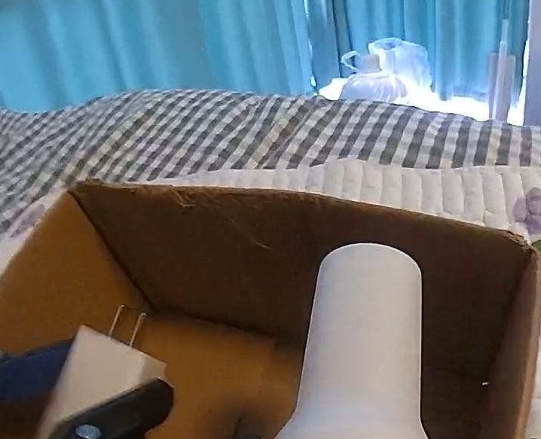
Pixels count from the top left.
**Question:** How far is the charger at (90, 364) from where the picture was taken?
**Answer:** The charger at (90, 364) sits about 167 millimetres away.

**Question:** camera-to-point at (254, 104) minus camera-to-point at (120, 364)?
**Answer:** by 331 millimetres

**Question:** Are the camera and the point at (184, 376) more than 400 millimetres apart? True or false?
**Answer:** false

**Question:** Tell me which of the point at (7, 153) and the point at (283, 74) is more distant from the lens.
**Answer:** Farther: the point at (283, 74)

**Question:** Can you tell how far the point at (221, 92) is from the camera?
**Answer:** Its depth is about 532 millimetres.

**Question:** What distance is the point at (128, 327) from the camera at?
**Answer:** Approximately 269 millimetres.

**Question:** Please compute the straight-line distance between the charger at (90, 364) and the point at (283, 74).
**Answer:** Roughly 1816 millimetres.

